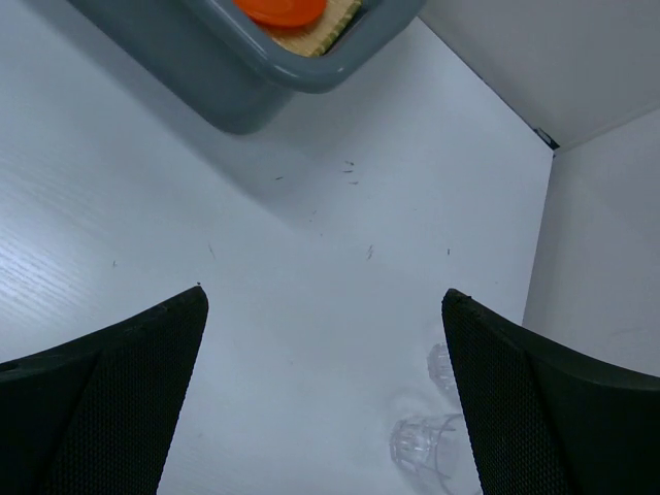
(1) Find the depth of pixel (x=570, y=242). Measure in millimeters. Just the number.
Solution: 555
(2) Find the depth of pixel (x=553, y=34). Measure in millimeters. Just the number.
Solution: 545
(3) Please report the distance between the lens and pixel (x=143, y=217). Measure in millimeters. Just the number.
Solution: 311
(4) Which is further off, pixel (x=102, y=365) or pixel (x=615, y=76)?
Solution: pixel (x=615, y=76)
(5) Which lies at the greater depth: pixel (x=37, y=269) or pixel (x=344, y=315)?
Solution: pixel (x=344, y=315)
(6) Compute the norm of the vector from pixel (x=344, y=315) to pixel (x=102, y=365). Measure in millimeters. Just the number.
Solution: 303
